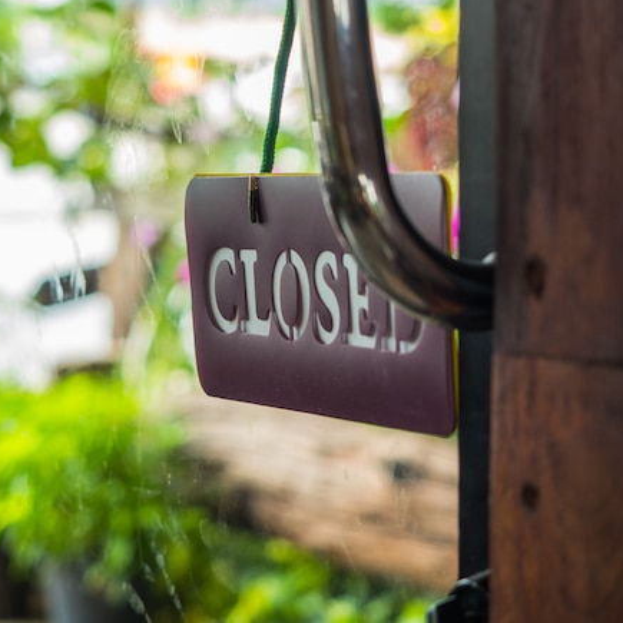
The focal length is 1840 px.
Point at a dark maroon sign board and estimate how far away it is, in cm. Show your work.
Location: (311, 307)
Opposite edges: (185, 206), (454, 424)
Size in the image = √((454 - 185)² + (424 - 206)²) = 346 px
True size ≈ 20.4 cm
Distance = focal length · true size / size in the image = 1840 · 20.4 / 346 = 108.5 cm
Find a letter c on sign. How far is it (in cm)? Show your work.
Location: (212, 290)
Opposite edges: (219, 249), (224, 332)
Size in the image = √((224 - 219)² + (332 - 249)²) = 83 px
True size ≈ 5.2 cm
Distance = focal length · true size / size in the image = 1840 · 5.2 / 83 = 115.3 cm
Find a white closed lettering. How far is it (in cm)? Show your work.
Location: (305, 301)
Opposite edges: (208, 278), (423, 330)
Size in the image = √((423 - 208)² + (330 - 278)²) = 221 px
True size ≈ 13.0 cm
Distance = focal length · true size / size in the image = 1840 · 13.0 / 221 = 108.2 cm
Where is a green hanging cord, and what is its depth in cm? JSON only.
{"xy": [275, 103], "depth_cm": 111.4}
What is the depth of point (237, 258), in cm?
112.7
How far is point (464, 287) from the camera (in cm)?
90.5
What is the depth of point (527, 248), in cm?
88.3
